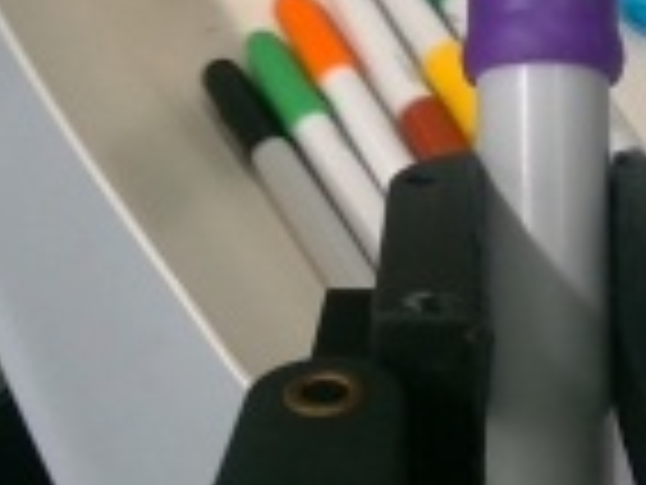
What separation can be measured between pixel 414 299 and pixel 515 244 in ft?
0.065

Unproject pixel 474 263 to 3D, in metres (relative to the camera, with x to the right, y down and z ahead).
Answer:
(0.013, 0.002, 0.081)

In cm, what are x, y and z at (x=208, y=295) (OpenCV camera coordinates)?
(-2.3, 1.1, 21.3)

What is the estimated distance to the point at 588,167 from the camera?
9.4 cm

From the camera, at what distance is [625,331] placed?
0.089 metres

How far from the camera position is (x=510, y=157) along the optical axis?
9.5 centimetres

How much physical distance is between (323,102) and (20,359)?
142 mm

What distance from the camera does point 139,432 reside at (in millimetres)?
349

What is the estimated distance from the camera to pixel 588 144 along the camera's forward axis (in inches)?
3.73

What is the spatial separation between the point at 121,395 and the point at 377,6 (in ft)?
0.536

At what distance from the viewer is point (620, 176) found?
0.319 feet

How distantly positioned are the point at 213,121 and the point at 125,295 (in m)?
0.070

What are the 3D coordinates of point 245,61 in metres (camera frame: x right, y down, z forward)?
(-0.028, -0.069, 0.381)

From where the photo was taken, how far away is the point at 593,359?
0.297 ft

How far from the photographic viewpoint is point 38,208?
397mm

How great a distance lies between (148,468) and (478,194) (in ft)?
0.886

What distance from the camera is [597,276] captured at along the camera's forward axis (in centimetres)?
9.2
